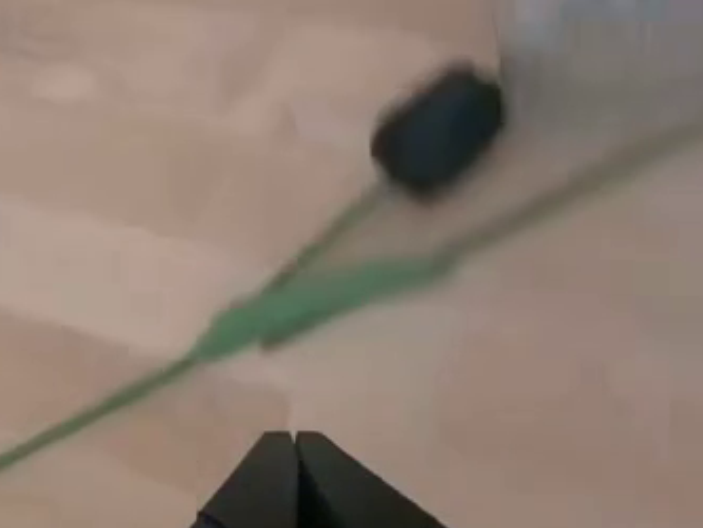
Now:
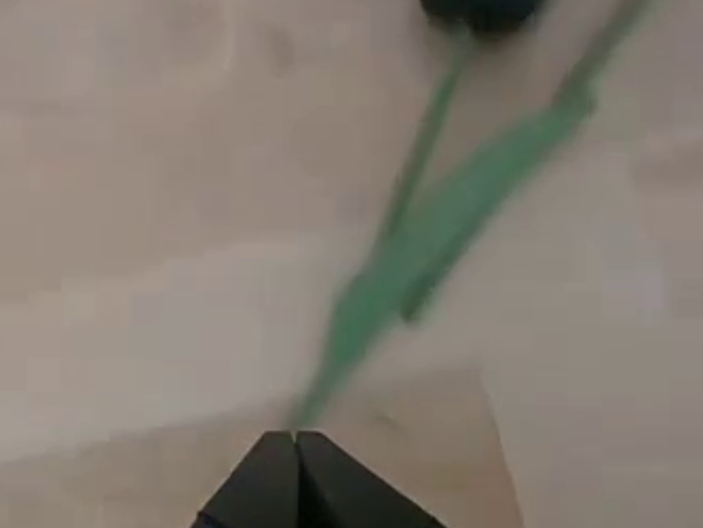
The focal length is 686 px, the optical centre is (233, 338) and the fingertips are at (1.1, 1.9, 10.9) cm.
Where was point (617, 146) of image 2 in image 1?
[458, 308]
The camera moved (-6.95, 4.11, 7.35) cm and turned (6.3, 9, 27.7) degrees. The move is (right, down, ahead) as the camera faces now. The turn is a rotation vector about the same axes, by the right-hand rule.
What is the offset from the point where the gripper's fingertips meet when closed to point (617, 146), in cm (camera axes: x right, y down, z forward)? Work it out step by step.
Same point in image 1: (458, 308)
Lens distortion: small
Corrected for the turn = (458, 308) rotated by (-6.3, -9, -27.7) degrees = (326, 308)
Parallax in x = 326 - 617 = -291 px
Pixels from centre = 326 - 233 = 93 px
Depth = (focal length * move right - pixels from centre * move ahead) / parallax = (686 * (-6.95) - 93 * 7.35) / (-291) = (-4767.7 - 683.55) / (-291) = -5451.25 / (-291) = 18.7 cm
Right of the camera = (x - centre x) * depth / focal length = (617 - 233) * 18.7 / 686 = 10.5 cm
Down from the camera = (y - centre y) * depth / focal length = (146 - 338) * 18.7 / 686 = -5.2 cm
Offset = (right, down, depth) - fingertips = (10.5, -5.2, 18.7) - (1.1, 1.9, 10.9) = (9.4, -7.1, 7.8) cm
Between the fingers? no
